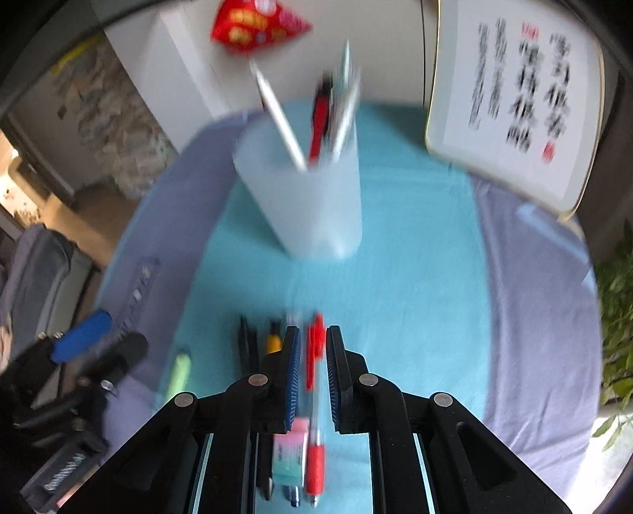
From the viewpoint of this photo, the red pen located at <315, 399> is 145 mm away.
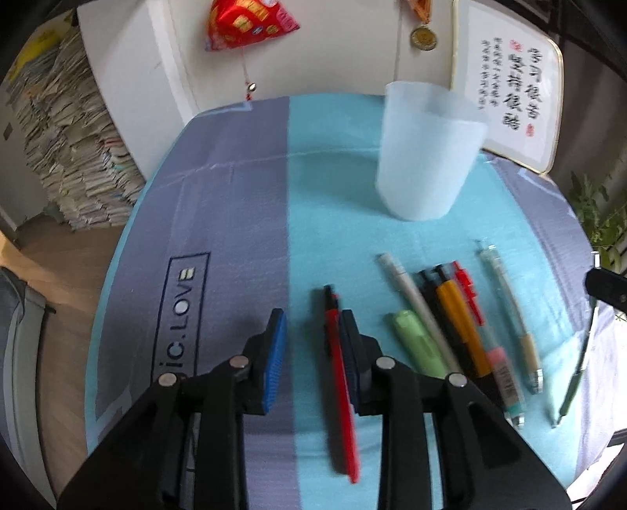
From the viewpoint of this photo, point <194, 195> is 212 mm away.
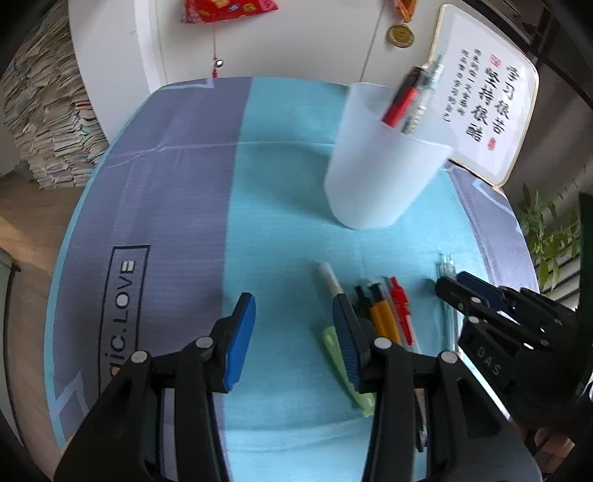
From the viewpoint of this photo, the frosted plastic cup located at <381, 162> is 117 mm away.
